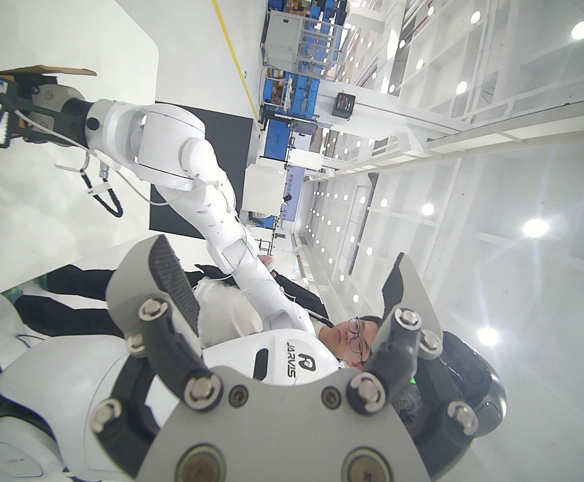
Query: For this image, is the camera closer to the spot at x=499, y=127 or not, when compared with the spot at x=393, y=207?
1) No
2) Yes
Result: 2) Yes
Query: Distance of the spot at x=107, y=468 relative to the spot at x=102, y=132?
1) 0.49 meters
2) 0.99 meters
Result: 1) 0.49 meters
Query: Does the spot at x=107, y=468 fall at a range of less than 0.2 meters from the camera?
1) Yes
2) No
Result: 2) No
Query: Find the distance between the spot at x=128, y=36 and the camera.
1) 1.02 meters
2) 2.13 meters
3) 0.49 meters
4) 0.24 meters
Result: 3) 0.49 meters
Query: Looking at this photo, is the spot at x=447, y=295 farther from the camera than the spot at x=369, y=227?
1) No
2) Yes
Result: 1) No
